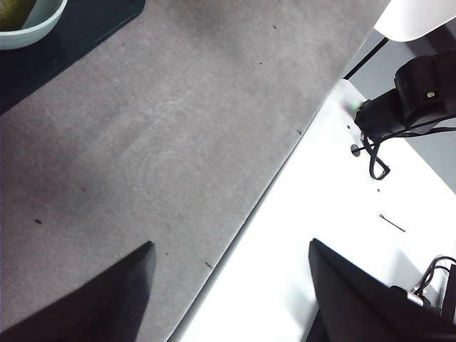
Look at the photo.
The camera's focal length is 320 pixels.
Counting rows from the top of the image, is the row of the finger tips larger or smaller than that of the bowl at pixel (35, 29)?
Larger.
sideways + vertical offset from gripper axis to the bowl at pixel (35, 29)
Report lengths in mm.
Left: 158 mm / up: 87 mm.
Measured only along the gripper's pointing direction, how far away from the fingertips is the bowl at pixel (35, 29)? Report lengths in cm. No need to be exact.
18 cm.
